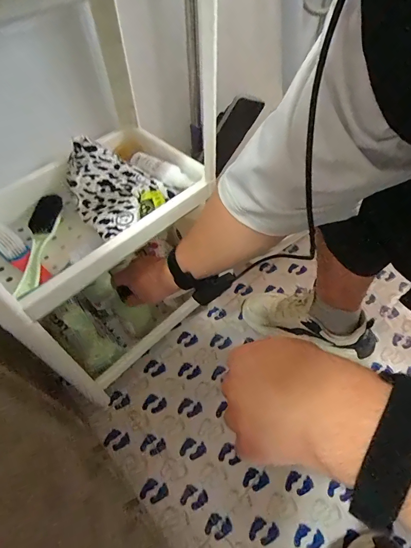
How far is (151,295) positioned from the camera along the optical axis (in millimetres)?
598

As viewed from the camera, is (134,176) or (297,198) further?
(134,176)

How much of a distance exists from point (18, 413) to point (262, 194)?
621 millimetres

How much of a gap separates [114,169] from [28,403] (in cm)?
48.0

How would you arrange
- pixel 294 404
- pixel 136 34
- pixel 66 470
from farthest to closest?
pixel 66 470
pixel 136 34
pixel 294 404

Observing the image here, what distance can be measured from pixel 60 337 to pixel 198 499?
387 mm

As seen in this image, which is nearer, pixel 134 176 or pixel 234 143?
pixel 134 176

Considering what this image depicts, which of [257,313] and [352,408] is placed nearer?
[352,408]

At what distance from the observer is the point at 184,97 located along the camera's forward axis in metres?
0.700

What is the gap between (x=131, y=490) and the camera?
0.610 meters

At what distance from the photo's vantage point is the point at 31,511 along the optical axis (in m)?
0.566

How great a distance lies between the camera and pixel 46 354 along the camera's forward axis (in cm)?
47.4

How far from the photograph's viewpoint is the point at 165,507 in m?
0.588

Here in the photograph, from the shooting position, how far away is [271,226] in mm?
365

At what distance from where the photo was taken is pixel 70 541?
1.796ft

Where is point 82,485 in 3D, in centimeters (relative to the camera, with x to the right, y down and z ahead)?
(-22.9, 39.3, 61.0)

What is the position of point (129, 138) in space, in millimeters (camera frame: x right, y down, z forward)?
(-136, -243, 585)

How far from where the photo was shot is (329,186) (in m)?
0.290

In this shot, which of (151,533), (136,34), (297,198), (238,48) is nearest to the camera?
(297,198)

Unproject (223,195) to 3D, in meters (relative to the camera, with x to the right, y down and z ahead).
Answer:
(0.021, -0.093, 0.384)

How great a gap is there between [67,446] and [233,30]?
0.894 meters

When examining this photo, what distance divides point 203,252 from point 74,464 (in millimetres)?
495

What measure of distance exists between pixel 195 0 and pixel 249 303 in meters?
0.584
